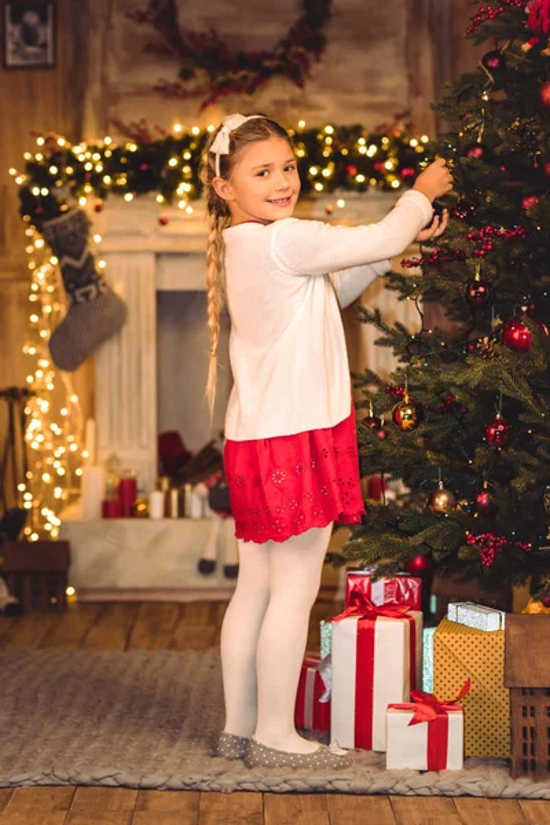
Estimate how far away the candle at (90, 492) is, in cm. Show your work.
Edge pixels: (94, 465), (90, 519)
Physical size ≈ 22.2 cm
Size in pixels = sqrt((94 - 90)^2 + (519 - 465)^2) = 54 px
Focal length ≈ 1410 px
Depth = focal length * physical size / size in pixels = 1410 * 22.2 / 54 = 579.7 cm
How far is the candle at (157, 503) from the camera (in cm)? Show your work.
Edge pixels: (157, 490), (156, 519)
Physical size ≈ 12.0 cm
Size in pixels = sqrt((157 - 156)^2 + (519 - 490)^2) = 29 px
Depth = focal length * physical size / size in pixels = 1410 * 12.0 / 29 = 583.4 cm
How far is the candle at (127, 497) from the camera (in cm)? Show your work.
Edge pixels: (127, 476), (127, 518)
Physical size ≈ 17.2 cm
Size in pixels = 518 - 476 = 42 px
Depth = focal length * physical size / size in pixels = 1410 * 17.2 / 42 = 577.4 cm
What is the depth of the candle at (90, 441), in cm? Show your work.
Edge pixels: (89, 418), (89, 465)
Physical size ≈ 20.0 cm
Size in pixels = 465 - 418 = 47 px
Depth = focal length * physical size / size in pixels = 1410 * 20.0 / 47 = 600.0 cm
